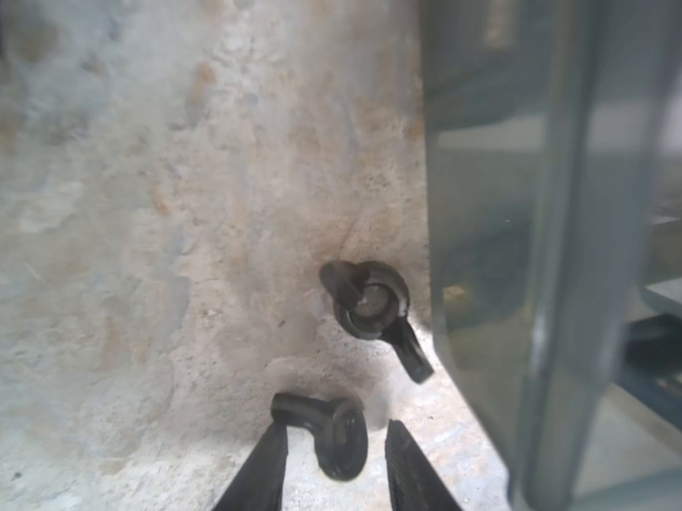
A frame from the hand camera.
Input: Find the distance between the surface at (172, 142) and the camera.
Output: 64 millimetres
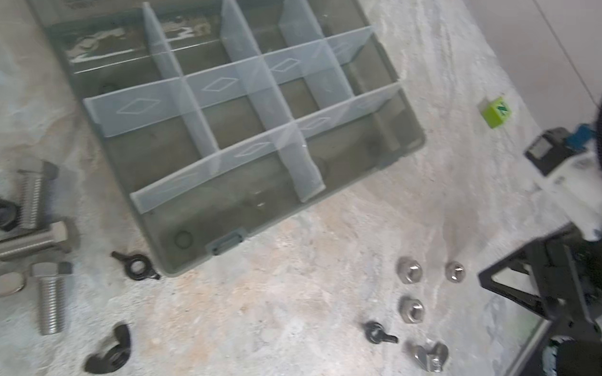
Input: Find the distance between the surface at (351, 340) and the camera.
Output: 313 millimetres
